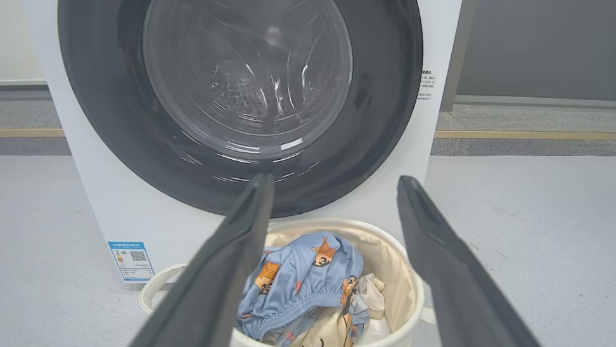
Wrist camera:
lens-to-surface at column 404, row 285 distance: 481 millimeters
more distant of the surface at column 253, row 58 / the surface at column 530, row 170: the surface at column 530, row 170
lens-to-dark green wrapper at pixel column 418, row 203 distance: dark green wrapper not found
